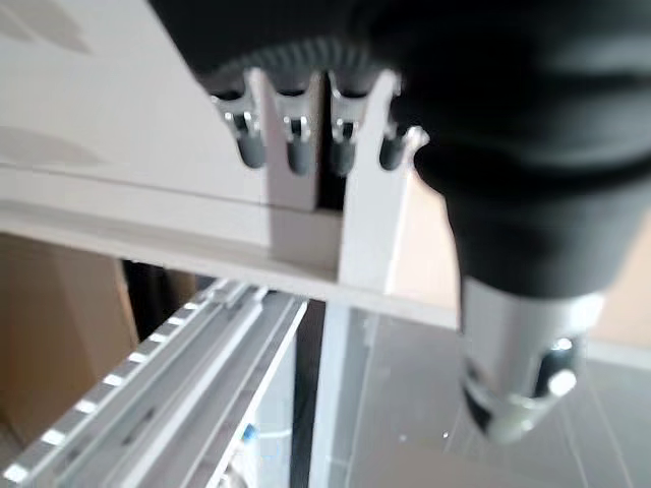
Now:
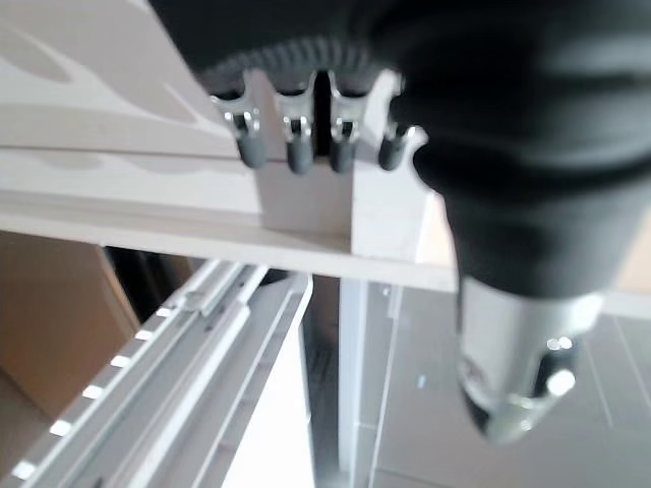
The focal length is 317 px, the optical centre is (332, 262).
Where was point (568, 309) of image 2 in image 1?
on the gripper
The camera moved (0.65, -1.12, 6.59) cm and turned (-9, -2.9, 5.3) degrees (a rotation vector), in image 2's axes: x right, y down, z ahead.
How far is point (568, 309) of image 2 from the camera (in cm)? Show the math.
Match in image 1: it moves with the camera, so can't triangulate
Estimated depth ≈ 5.5 cm
